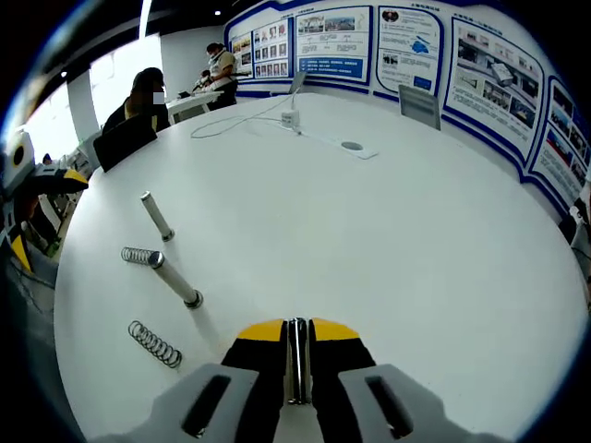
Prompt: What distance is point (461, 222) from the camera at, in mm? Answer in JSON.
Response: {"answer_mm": 195}

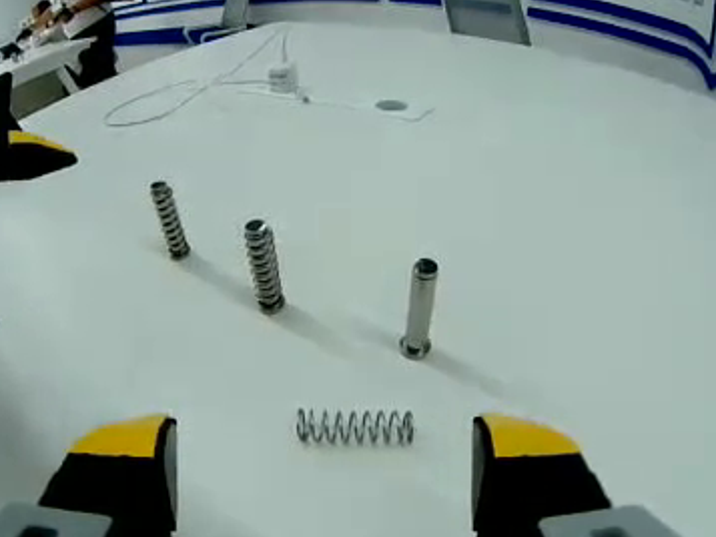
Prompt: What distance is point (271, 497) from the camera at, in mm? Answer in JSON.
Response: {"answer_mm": 160}

